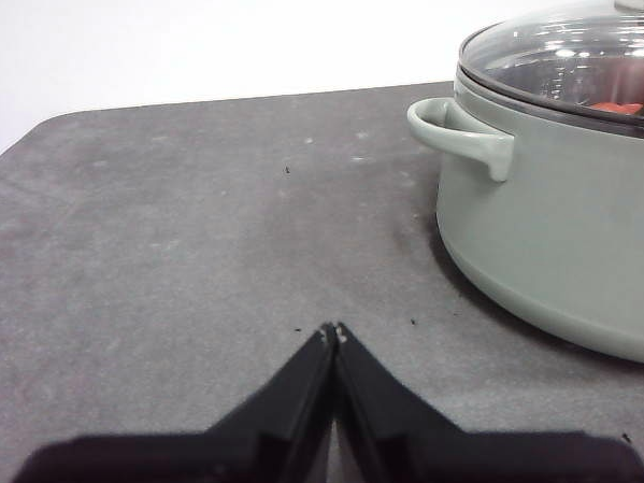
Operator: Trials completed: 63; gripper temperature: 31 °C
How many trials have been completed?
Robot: A total of 63 trials have been completed.
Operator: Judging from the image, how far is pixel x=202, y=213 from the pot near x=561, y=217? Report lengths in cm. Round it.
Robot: Roughly 31 centimetres.
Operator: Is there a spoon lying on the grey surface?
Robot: No, there is not.
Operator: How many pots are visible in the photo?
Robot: There is one pot visible in the photo.
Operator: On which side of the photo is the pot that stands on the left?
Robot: Right
